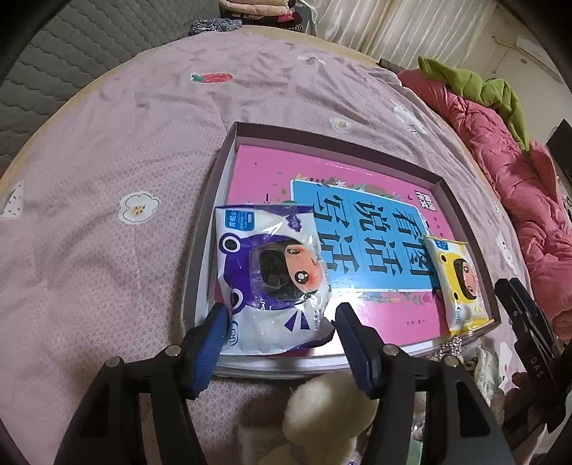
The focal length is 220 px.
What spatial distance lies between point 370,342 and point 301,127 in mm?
274

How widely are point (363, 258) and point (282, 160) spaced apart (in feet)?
0.44

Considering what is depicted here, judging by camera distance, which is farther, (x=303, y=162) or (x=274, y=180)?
(x=303, y=162)

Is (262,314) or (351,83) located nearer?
(262,314)

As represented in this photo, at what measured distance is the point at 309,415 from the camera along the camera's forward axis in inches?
2.83

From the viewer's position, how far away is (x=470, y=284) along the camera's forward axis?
0.18 meters

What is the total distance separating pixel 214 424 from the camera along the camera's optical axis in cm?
9.6

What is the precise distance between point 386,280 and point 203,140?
23.4 centimetres

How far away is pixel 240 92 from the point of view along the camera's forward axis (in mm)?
276

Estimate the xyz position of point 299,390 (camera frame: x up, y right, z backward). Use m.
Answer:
(-0.059, 0.007, -0.079)

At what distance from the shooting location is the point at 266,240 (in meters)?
0.15

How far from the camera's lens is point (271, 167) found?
0.21 metres

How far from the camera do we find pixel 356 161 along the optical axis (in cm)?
24.8

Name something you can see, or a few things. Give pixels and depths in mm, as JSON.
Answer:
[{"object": "pink book", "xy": [265, 178], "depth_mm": 205}, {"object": "shallow box", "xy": [211, 200], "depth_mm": 153}, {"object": "bed", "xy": [107, 178], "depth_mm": 152}, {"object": "purple pack", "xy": [272, 275], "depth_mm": 129}]

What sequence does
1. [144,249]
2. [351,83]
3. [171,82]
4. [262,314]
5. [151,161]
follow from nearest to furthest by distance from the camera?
[262,314], [144,249], [151,161], [171,82], [351,83]

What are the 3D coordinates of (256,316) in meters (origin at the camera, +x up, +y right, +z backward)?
(-0.036, -0.015, -0.115)

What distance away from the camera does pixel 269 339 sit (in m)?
0.11

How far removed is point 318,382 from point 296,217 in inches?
4.83
